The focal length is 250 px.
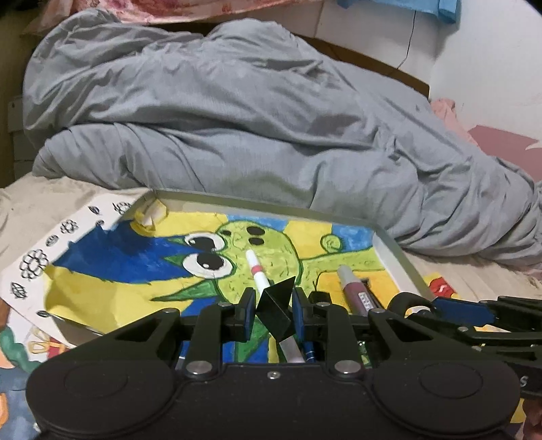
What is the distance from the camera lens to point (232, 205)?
0.358 meters

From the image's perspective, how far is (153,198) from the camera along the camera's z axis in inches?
12.94

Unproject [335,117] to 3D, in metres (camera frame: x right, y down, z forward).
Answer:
(0.109, -0.208, 0.411)

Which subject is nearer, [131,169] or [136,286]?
[136,286]

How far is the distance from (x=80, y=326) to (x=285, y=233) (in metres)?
0.278

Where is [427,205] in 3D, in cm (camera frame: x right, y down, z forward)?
(26.8, -4.8, 38.7)

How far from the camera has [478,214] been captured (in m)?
0.338

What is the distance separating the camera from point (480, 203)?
34.6 cm

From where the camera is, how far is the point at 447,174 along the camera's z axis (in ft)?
1.224

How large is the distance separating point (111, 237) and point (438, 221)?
46.3 cm

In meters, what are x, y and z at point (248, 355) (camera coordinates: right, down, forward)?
(-0.021, 0.095, 0.180)

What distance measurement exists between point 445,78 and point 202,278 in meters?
1.504

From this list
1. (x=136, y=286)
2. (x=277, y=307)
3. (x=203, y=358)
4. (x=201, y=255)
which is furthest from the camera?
(x=201, y=255)

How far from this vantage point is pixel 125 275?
212mm

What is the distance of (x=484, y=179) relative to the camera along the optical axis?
0.354 meters

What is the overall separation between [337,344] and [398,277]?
0.880 ft

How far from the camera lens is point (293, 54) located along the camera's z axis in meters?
0.477

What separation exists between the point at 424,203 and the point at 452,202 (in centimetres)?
5.4

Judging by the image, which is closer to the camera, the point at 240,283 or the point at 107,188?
the point at 240,283

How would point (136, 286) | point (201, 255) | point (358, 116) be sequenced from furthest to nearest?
1. point (358, 116)
2. point (201, 255)
3. point (136, 286)

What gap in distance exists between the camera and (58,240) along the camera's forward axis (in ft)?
0.756

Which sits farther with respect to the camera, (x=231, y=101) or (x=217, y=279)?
(x=231, y=101)

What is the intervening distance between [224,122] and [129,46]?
15.75 inches
